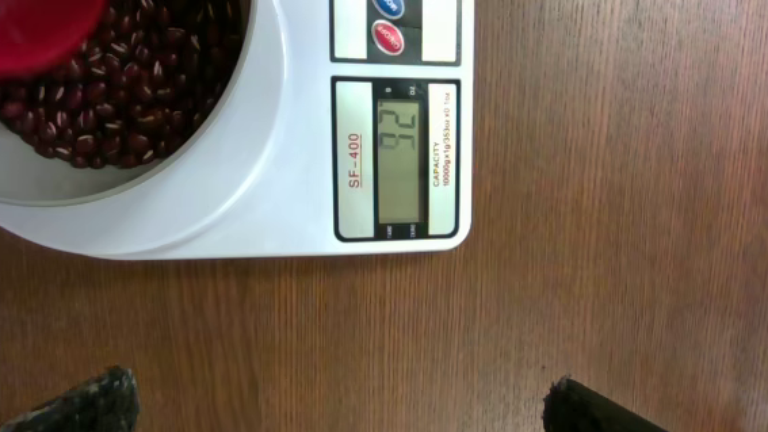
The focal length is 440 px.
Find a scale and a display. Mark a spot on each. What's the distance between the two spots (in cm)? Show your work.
Scale: pixel (323, 168), depth ≈ 18.4 cm
Display: pixel (400, 210), depth ≈ 19.2 cm
Gap in the image plane ≈ 3.7 cm
Depth gap = 19.2 − 18.4 = 0.8 cm
Straight-line distance = √(gap in the image plane² + depth gap²) = √(3.7² + 0.8²) = 3.8 cm
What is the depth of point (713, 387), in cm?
23.3
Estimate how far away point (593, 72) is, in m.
0.209
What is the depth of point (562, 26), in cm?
20.5
